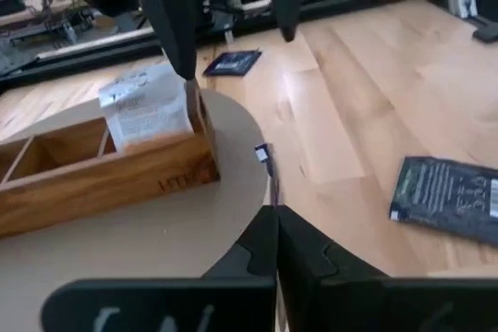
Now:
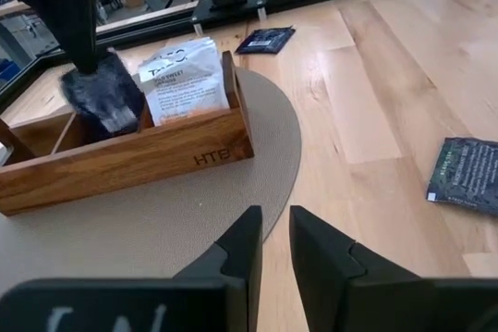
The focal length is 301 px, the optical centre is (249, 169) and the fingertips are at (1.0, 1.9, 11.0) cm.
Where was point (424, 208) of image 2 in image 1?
[388, 227]
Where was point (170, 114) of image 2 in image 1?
[132, 138]
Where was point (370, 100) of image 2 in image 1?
[334, 120]
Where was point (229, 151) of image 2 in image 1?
[194, 175]
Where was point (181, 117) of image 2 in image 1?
[144, 142]
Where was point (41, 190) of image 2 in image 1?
out of view
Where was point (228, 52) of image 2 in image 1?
[193, 75]
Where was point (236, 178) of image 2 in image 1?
[203, 203]
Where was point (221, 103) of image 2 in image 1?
[184, 127]
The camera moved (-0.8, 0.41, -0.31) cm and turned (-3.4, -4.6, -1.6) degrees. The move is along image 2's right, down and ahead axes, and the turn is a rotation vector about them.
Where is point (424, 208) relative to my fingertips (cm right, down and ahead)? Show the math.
Same point in image 1: (388, 227)
Lens distortion: small
Without the rotation = (388, 227) rotated by (3.4, 4.6, 1.6) degrees = (415, 215)
Shift in x = 415 - 424 = -9 px, too small to triangulate
Depth ~ 18.7 cm
Right of the camera = (x - centre x) * depth / focal length = (424 - 249) * 18.7 / 301 = 10.9 cm
Down from the camera = (y - centre y) * depth / focal length = (208 - 169) * 18.7 / 301 = 2.4 cm
From the fingertips = (right, down, depth) - fingertips = (10.9, 2.4, 18.7) - (1.0, 1.9, 11.0) = (9.9, 0.5, 7.7) cm
Would the fingertips close on that exact spot? no
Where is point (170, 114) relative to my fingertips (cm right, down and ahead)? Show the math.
Same point in image 1: (132, 138)
Lens distortion: small
Without the rotation = (132, 138) rotated by (3.4, 4.6, 1.6) degrees = (159, 118)
Shift in x = 159 - 170 = -11 px
Pixels from centre = 159 - 249 = -90 px
Depth = (focal length * move right - pixels from centre * move ahead) / shift = (301 * (-0.8) - (-90) * (-0.31)) / (-11) = (-240.8 - 27.9) / (-11) = -268.7 / (-11) = 24.4 cm
Right of the camera = (x - centre x) * depth / focal length = (170 - 249) * 24.4 / 301 = -6.4 cm
Down from the camera = (y - centre y) * depth / focal length = (114 - 169) * 24.4 / 301 = -4.5 cm
From the fingertips = (right, down, depth) - fingertips = (-6.4, -4.5, 24.4) - (1.0, 1.9, 11.0) = (-7.4, -6.4, 13.4) cm
Would the fingertips close on that exact spot? no
